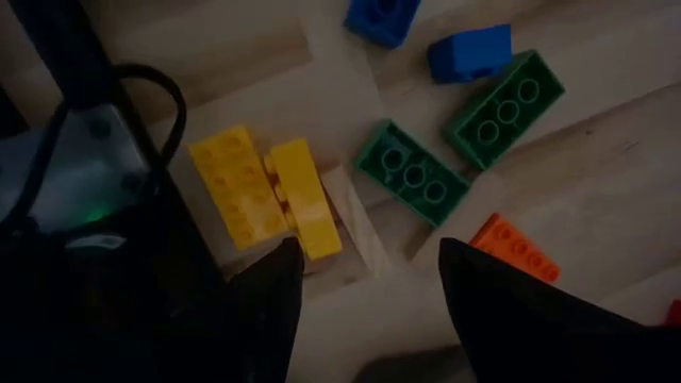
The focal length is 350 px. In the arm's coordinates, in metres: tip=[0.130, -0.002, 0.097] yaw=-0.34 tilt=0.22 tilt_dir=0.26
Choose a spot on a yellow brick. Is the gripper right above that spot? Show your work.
Yellow brick: pixel (289, 164)
Spot straight below the gripper: (334, 195)
Offset right in the image ≈ -0.024 m
Offset up in the image ≈ 0.019 m
Image right, in the arm's axes = (cos(yaw), sin(yaw)) = (cos(-0.34), sin(-0.34)) = (0.943, -0.333)
Image up, in the arm's axes = (-sin(yaw), cos(yaw)) = (0.333, 0.943)
Move = offset right · image right + offset up · image up = -0.024 · (0.943, -0.333) + 0.019 · (0.333, 0.943) = (-0.016, 0.026) m
New position = tip + move = (0.130, -0.002) + (-0.016, 0.026) = (0.114, 0.024) m
Length of the move = √((-0.016)² + 0.026²) = 0.031 m
Lined up (within 0.02 m)? 0.031 ≥ 0.02, so no
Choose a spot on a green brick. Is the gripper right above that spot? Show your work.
Green brick: pixel (396, 161)
Spot straight below the gripper: (334, 195)
Offset right in the image ≈ 0.035 m
Offset up in the image ≈ 0.019 m
Image right, in the arm's axes = (cos(yaw), sin(yaw)) = (cos(-0.34), sin(-0.34)) = (0.943, -0.333)
Image up, in the arm's axes = (-sin(yaw), cos(yaw)) = (0.333, 0.943)
Move = offset right · image right + offset up · image up = 0.035 · (0.943, -0.333) + 0.019 · (0.333, 0.943) = (0.039, 0.006) m
New position = tip + move = (0.130, -0.002) + (0.039, 0.006) = (0.169, 0.004) m
Length of the move = √(0.039² + 0.006²) = 0.039 m
Lined up (within 0.02 m)? 0.039 ≥ 0.02, so no
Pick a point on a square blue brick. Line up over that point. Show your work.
Square blue brick: pixel (379, 19)
Spot straight below the gripper: (334, 195)
Offset right in the image ≈ 0.024 m
Offset up in the image ≈ 0.091 m
Image right, in the arm's axes = (cos(yaw), sin(yaw)) = (cos(-0.34), sin(-0.34)) = (0.943, -0.333)
Image up, in the arm's axes = (-sin(yaw), cos(yaw)) = (0.333, 0.943)
Move = offset right · image right + offset up · image up = 0.024 · (0.943, -0.333) + 0.091 · (0.333, 0.943) = (0.053, 0.078) m
New position = tip + move = (0.130, -0.002) + (0.053, 0.078) = (0.183, 0.076) m
Length of the move = √(0.053² + 0.078²) = 0.094 m
Already lined up (within 0.02 m)? 0.094 ≥ 0.02, so no
